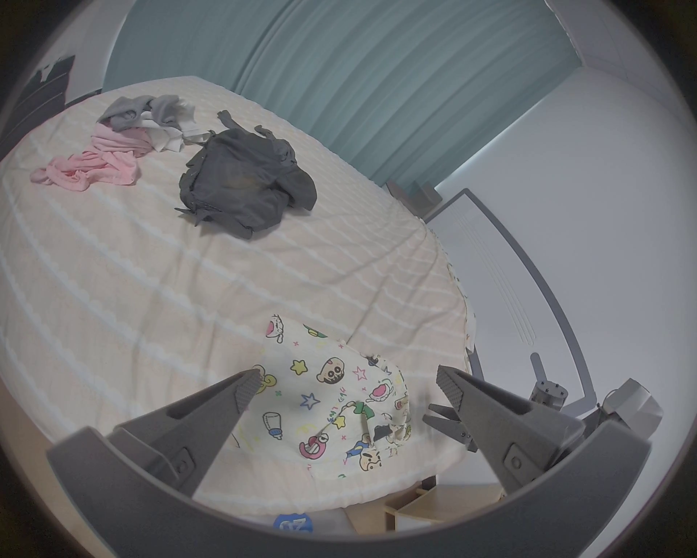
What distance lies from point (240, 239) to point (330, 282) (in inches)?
8.24

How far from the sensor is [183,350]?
0.600ft

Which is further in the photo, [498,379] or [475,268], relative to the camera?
[475,268]

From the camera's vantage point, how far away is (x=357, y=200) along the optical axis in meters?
0.818

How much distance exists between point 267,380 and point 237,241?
252 mm

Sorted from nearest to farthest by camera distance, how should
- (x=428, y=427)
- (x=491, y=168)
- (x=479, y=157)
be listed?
(x=428, y=427) < (x=491, y=168) < (x=479, y=157)

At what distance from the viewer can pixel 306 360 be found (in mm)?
254

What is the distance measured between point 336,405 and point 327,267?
29.6cm

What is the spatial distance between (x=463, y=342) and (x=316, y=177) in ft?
2.760

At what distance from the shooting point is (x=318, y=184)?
66.0cm

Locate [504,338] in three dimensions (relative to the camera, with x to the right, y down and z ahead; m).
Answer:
(0.693, 0.265, 0.658)

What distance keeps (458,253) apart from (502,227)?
1.008 ft

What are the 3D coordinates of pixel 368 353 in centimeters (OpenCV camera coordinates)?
(4.4, 16.0, 38.4)

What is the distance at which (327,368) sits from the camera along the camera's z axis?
0.264m

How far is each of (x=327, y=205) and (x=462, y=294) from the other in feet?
2.060

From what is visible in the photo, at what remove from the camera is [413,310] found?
22.58 inches

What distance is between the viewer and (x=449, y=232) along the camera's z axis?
1183 millimetres

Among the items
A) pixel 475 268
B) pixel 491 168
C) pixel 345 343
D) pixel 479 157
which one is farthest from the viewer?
pixel 479 157

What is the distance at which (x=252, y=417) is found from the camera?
180 mm

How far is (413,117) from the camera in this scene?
1.065 metres

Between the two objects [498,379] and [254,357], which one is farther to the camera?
[498,379]

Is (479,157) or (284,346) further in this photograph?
(479,157)

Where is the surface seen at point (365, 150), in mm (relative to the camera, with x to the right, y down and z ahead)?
(138, -1000, 1285)
